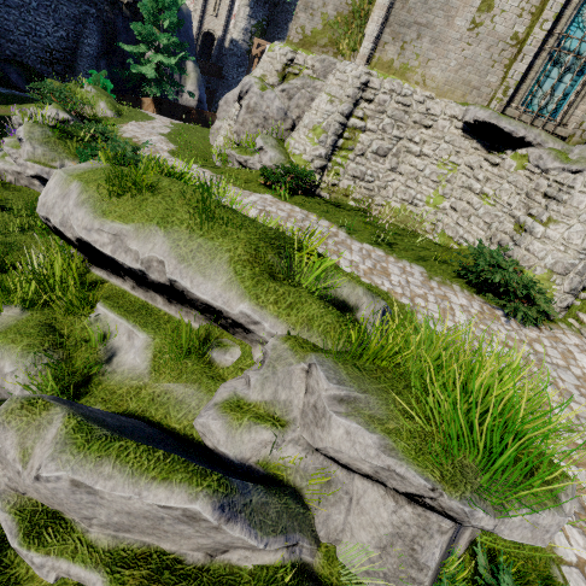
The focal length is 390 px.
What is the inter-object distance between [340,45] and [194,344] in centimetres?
1565

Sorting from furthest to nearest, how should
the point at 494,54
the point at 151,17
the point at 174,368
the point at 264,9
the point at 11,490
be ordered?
1. the point at 264,9
2. the point at 151,17
3. the point at 494,54
4. the point at 174,368
5. the point at 11,490

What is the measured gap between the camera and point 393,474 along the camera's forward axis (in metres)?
2.99

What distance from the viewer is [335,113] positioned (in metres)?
13.5

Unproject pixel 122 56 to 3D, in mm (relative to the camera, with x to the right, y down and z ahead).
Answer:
(-13207, -18249, 28305)

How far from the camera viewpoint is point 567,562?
4622 millimetres

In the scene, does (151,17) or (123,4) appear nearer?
(151,17)

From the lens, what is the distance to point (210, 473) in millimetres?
2658

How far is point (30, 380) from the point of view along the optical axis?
5149 millimetres

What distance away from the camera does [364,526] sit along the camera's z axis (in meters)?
3.48

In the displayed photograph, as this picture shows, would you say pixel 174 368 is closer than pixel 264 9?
Yes

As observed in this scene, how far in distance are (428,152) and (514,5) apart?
492 centimetres

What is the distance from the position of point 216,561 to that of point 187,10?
41.4m

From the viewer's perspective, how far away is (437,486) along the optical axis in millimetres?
2789

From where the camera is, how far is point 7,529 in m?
2.85

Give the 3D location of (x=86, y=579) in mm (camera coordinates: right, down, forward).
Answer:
(-1461, 2009, 2644)

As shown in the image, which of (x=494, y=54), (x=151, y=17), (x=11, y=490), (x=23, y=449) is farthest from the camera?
(x=151, y=17)

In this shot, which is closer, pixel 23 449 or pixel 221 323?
pixel 23 449

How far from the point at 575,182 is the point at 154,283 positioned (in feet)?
35.4

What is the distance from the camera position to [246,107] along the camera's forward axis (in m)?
15.4

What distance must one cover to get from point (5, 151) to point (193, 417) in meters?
11.4

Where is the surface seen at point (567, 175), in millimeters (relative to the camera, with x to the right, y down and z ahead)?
(7329, -3186, 10978)

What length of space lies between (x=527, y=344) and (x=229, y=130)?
13724 mm
